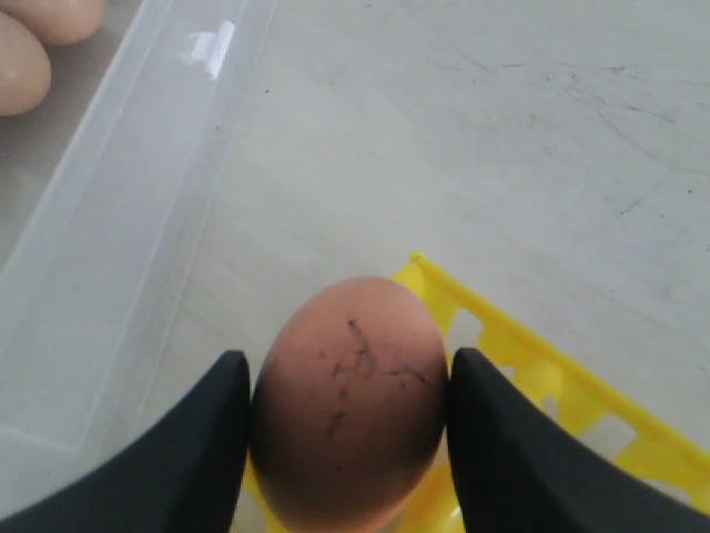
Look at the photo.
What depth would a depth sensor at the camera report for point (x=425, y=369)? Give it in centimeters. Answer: 10.8 centimeters or so.
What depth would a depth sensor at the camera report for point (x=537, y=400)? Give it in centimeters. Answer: 15.4 centimeters or so.
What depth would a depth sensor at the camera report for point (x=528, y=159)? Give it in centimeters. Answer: 22.3 centimeters or so.
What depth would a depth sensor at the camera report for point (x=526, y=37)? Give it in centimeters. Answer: 26.0 centimeters or so.
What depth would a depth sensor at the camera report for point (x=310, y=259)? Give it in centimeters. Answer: 20.6 centimeters or so.
